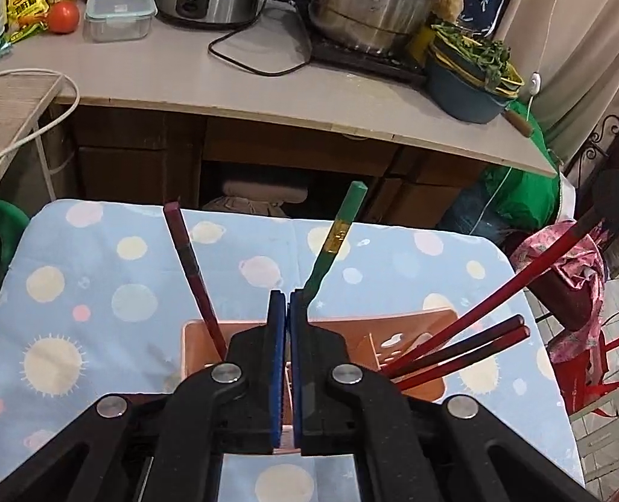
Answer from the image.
### camera to the surface at 438,325 distance pls
(Unit: centimetres)
About 26.8 cm

### In this picture, how far from the camera is the surface at 438,314 (centimetres)?
About 25.8 cm

### Can you see whether the surface at 84,448 or the surface at 492,56 is farther from the camera?
The surface at 492,56

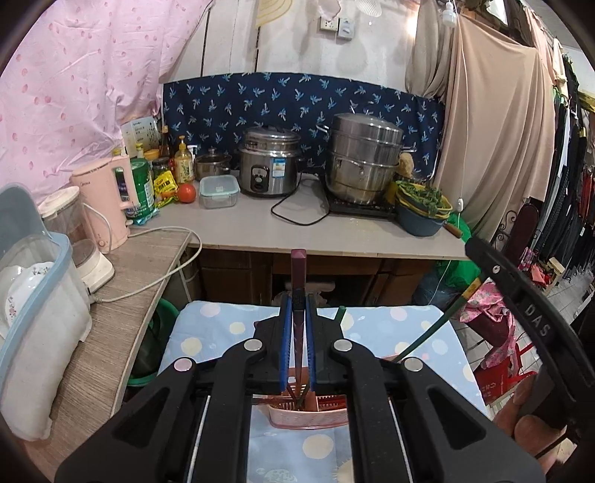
### camera to the surface at 193,202 distance pls
(Unit: centimetres)
About 81.7 cm

### In this picture, how far from the camera is the surface at 285,198 (centimetres)?
About 92.0 cm

### Can you see whether the surface at 147,211 or the surface at 230,259 is farther from the camera?
The surface at 230,259

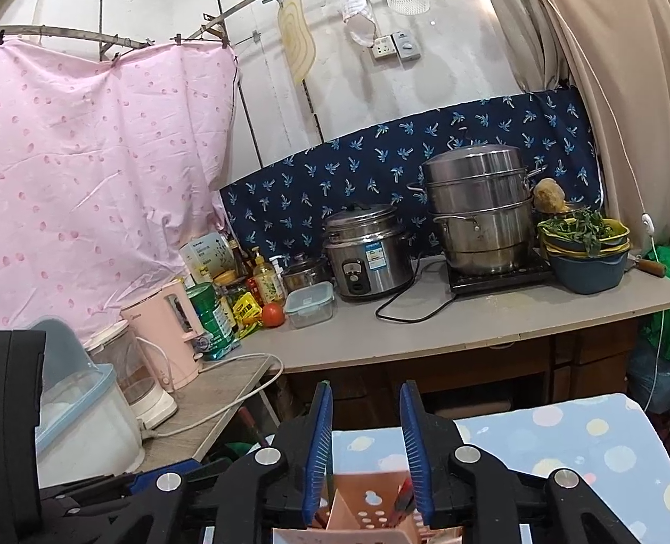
### camera to the surface at 501,180 distance pls
(Unit: centimetres)
About 70.6 cm

### In this picture, how far from the camera is the surface at 282,216 (centimetres)?
About 130.8 cm

### Can you see whether the surface at 489,493 or the surface at 413,180 is farther from the camera?
The surface at 413,180

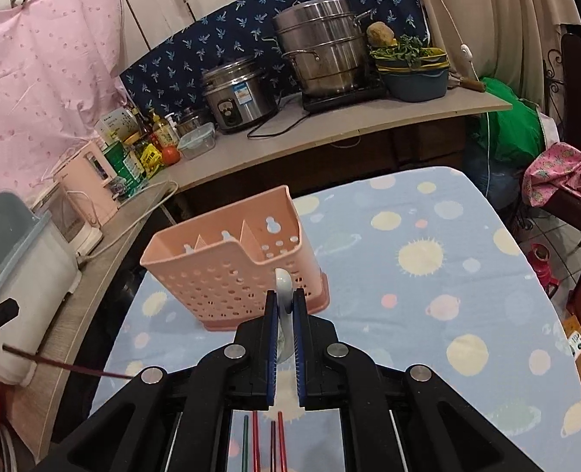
### camera to the surface at 224,304 distance pls
(Unit: centimetres)
About 31.2 cm

### In this picture, how far from the camera is the surface at 259,38 (centimetres)?
About 91.4 cm

### Can you see whether the surface at 105,133 or the surface at 253,240 is farther from the camera?
The surface at 105,133

